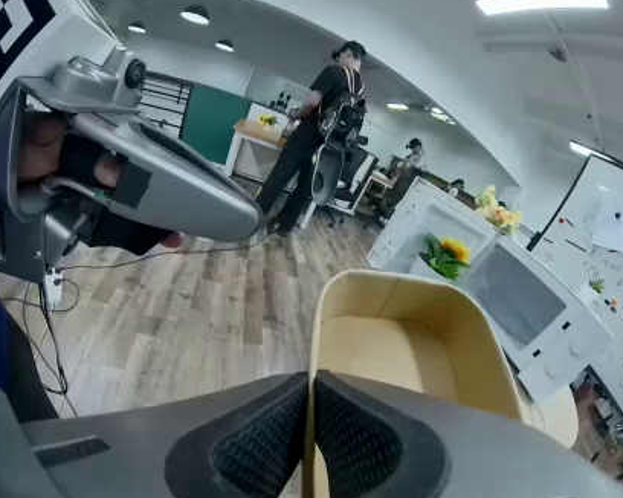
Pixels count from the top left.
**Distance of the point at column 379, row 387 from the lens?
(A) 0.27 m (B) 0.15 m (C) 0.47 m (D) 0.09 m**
D

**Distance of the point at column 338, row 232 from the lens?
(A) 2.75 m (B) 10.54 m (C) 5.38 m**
A

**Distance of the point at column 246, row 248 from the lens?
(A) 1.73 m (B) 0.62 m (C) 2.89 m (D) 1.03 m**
A

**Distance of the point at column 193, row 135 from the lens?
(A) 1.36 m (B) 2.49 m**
B

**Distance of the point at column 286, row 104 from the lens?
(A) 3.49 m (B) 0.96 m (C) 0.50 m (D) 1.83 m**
A

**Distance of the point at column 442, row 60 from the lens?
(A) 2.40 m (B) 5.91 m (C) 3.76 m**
A

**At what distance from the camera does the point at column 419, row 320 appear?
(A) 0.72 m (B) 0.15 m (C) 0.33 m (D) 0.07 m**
B

